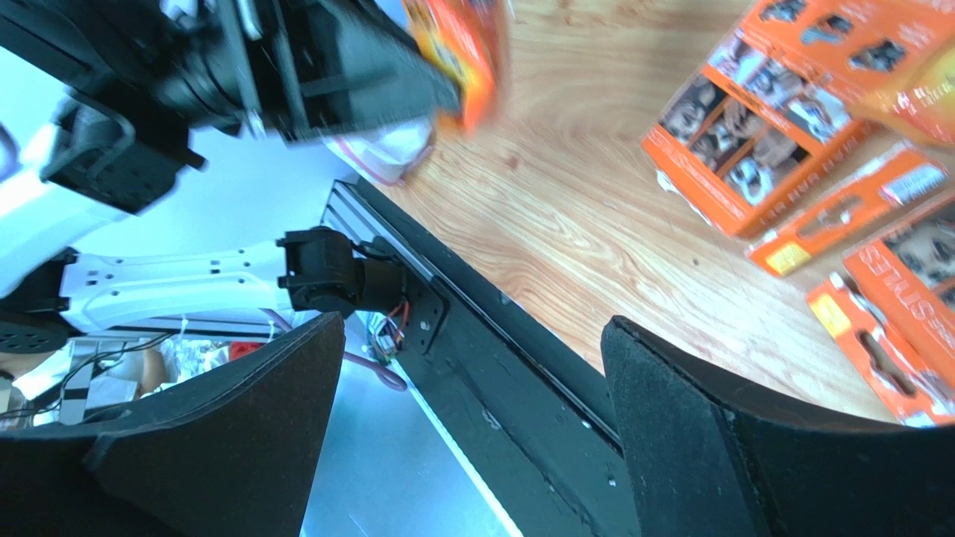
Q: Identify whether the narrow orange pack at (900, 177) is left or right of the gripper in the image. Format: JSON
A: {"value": "right"}
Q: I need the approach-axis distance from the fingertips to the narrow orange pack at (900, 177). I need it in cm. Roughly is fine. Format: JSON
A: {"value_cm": 9}
